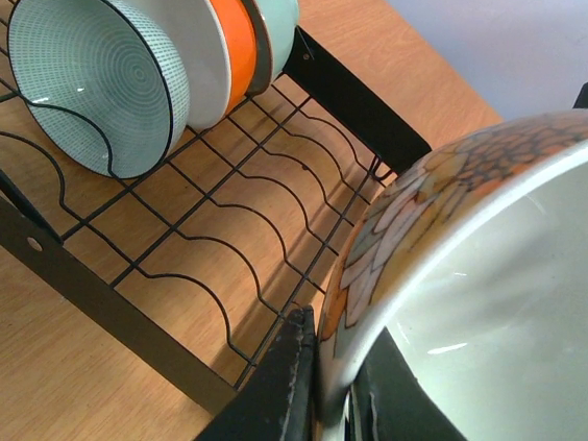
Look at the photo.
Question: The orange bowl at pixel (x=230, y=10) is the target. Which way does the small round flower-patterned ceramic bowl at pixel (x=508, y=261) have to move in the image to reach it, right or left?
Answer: Left.

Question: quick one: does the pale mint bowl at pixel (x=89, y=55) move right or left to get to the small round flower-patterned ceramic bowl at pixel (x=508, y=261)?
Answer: Right.

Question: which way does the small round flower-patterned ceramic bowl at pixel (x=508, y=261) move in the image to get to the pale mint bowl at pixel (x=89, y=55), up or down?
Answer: Up.

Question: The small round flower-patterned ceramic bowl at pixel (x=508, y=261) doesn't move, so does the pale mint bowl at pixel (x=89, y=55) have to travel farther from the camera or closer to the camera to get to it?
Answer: Closer.

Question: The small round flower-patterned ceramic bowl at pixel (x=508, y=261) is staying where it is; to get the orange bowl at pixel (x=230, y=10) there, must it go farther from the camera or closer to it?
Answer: Closer.

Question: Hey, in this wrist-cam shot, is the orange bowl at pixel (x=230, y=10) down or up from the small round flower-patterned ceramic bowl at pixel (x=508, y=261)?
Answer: Up.

